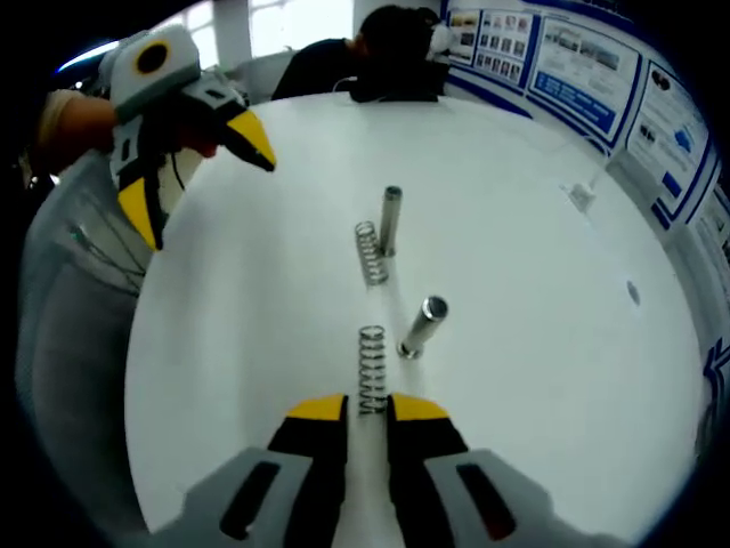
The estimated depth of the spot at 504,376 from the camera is 14 centimeters.
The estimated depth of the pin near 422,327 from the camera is 10 centimeters.
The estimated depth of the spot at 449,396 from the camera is 13 centimeters.
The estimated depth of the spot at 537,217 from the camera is 23 centimeters.
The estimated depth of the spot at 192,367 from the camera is 13 centimeters.
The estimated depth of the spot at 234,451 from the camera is 10 centimeters.
